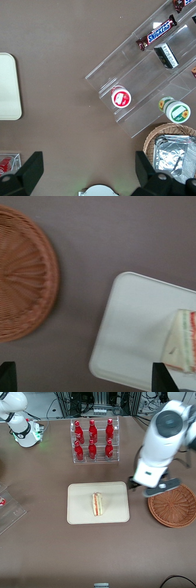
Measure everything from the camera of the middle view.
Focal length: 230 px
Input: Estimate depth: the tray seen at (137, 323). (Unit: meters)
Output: 0.540 m.
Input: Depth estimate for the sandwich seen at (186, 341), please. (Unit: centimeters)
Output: 53.7 cm.
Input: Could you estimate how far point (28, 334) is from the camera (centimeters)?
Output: 55.8 cm.
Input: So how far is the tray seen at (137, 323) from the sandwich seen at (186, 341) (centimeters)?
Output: 12.2 cm.
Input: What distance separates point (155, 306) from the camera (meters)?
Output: 0.532 m.
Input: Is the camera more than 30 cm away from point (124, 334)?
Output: Yes.
